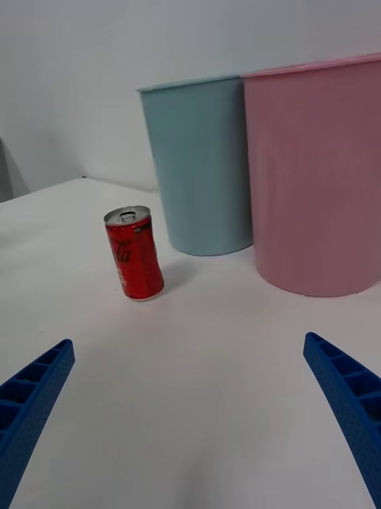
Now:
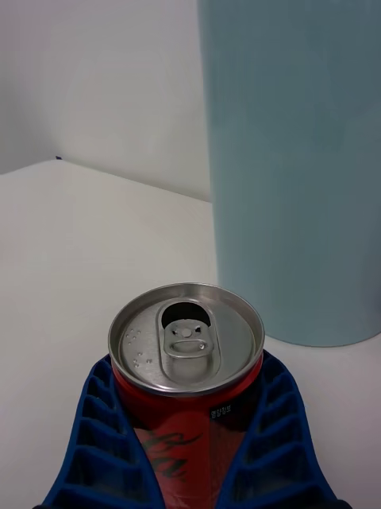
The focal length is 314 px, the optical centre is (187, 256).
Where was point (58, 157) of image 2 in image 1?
[83, 176]
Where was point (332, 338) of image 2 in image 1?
[213, 249]
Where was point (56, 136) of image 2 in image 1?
[82, 161]
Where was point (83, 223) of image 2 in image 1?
[98, 212]
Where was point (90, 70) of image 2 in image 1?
[105, 118]
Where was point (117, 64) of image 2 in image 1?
[121, 115]
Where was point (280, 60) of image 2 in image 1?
[163, 128]
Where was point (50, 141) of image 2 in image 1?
[78, 164]
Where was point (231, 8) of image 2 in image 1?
[147, 110]
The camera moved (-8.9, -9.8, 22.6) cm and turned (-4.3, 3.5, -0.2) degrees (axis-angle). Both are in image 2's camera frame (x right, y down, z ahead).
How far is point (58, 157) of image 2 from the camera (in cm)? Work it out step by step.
In image 1: (83, 176)
Lens distortion: small
Without the rotation = (83, 176) rotated by (4.3, -3.5, 0.2) degrees = (59, 148)
Parallax in y = 148 − 157 = -9 px, too small to triangulate
Depth ≈ 69.9 cm
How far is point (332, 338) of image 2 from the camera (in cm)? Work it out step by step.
In image 1: (213, 249)
Lens distortion: small
Without the rotation = (213, 249) rotated by (4.3, -3.5, 0.2) degrees = (194, 225)
Parallax in x = 194 − 332 = -138 px
Pixels from centre = 194 − 187 = 7 px
Depth = (focal length × move right − pixels from centre × move ahead) ÷ parallax = (314 × (-8.9) − 7 × 22.6) ÷ (-138) = (-2794.6 − 158.2) ÷ (-138) = -2952.8 ÷ (-138) = 21.4 cm
